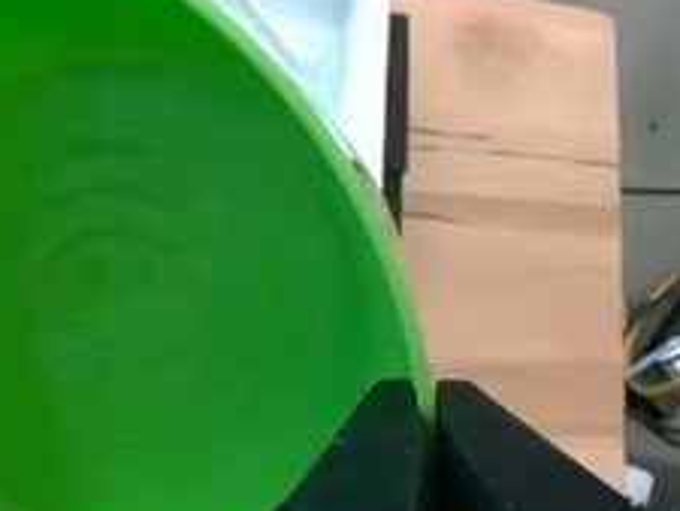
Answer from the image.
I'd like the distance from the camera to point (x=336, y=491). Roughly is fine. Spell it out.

Eight centimetres.

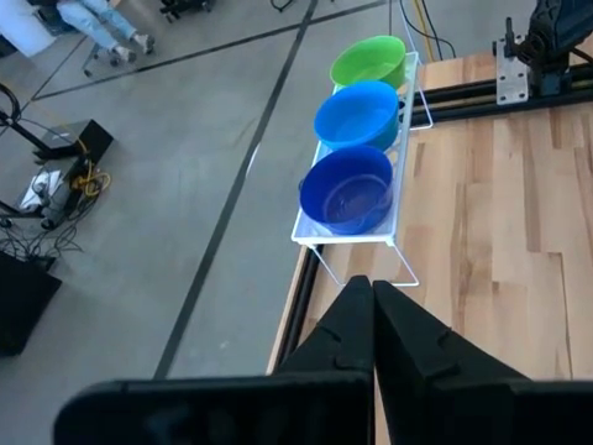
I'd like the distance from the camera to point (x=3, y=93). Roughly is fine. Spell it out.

Three hundred sixteen centimetres.

